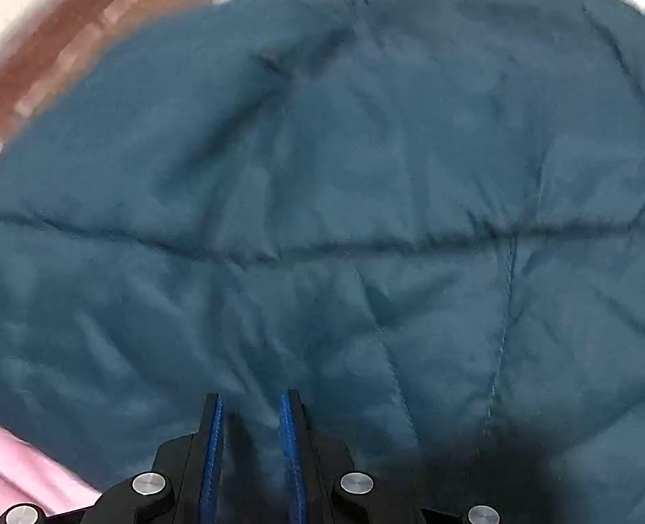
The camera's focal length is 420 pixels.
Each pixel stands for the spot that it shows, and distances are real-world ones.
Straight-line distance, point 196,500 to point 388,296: 8.3 cm.
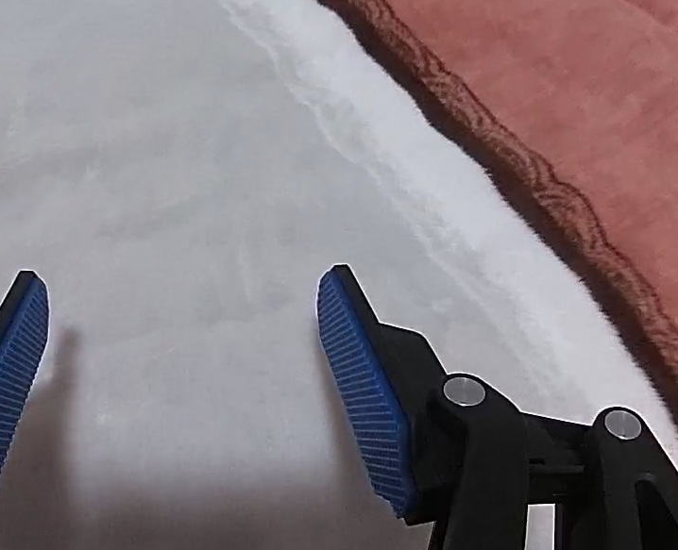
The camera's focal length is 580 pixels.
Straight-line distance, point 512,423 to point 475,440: 0.7 cm.
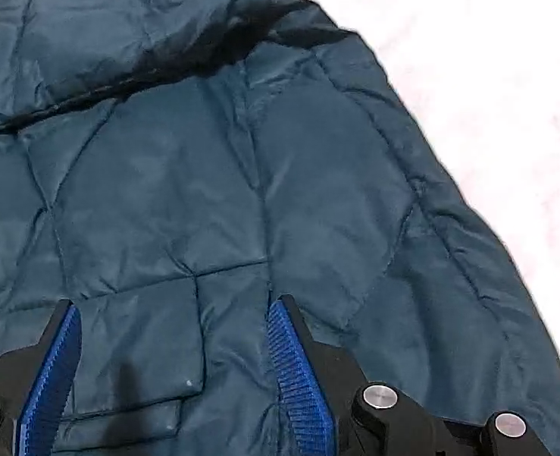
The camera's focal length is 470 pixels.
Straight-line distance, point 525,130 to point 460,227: 7.8 cm.
